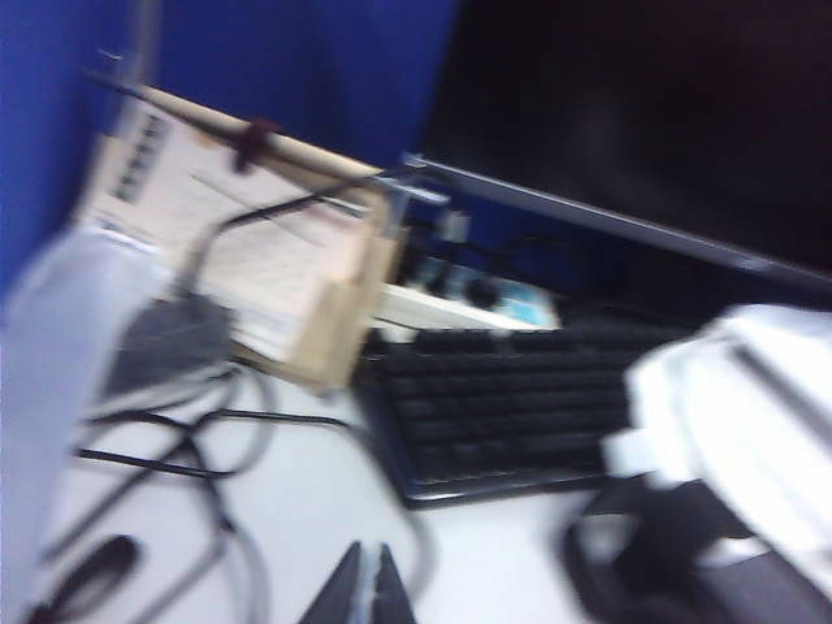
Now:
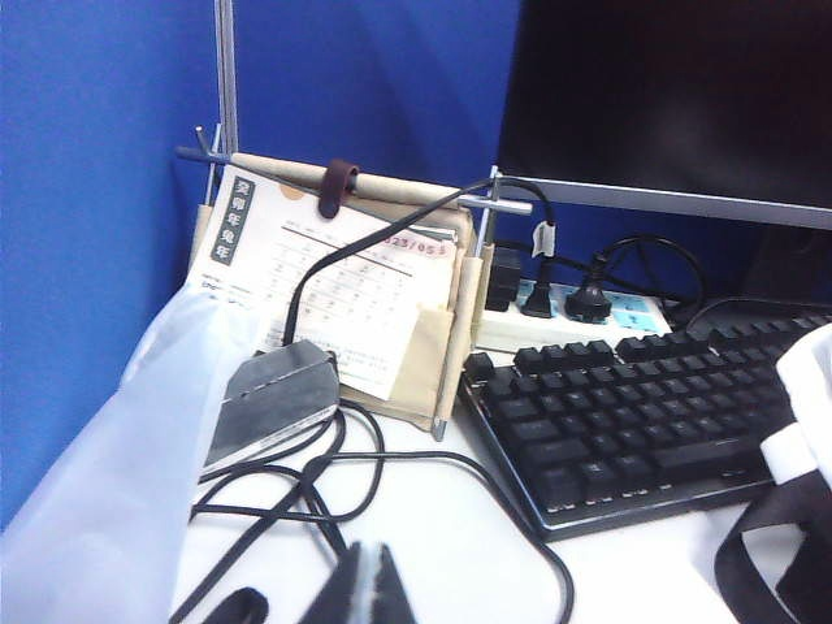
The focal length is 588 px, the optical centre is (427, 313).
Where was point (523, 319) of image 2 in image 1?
[425, 297]
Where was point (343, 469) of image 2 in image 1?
[229, 426]
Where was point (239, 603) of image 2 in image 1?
[112, 550]
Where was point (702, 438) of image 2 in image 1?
[563, 430]
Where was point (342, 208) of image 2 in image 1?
[259, 167]
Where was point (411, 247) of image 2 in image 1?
[325, 218]
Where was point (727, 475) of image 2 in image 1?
[578, 463]
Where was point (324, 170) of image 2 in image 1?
[246, 125]
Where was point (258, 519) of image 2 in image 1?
[139, 468]
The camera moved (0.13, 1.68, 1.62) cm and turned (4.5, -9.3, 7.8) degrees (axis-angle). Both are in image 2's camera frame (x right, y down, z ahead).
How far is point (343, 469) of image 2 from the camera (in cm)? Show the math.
In image 1: (229, 426)
Lens distortion: small
Corrected for the turn = (229, 426) rotated by (-4.5, 9.3, -7.8) degrees = (347, 489)
Shift in y = 489 - 469 = 20 px
Pixels from centre = 489 - 313 = 176 px
Depth = (focal length · move down - pixels from centre · move ahead) / shift = (588 · 1.68 - 176 · 1.62) / 20 = (987.84 - 285.12) / 20 = 702.72 / 20 = 35.1 cm
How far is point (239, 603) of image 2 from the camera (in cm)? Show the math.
In image 1: (112, 550)
Lens distortion: small
Corrected for the turn = (112, 550) rotated by (-4.5, 9.3, -7.8) degrees = (253, 621)
Shift in y = 621 - 603 = 18 px
Pixels from centre = 621 - 313 = 308 px
Depth = (focal length · move down - pixels from centre · move ahead) / shift = (588 · 1.68 - 308 · 1.62) / 18 = (987.84 - 498.96) / 18 = 488.88 / 18 = 27.2 cm
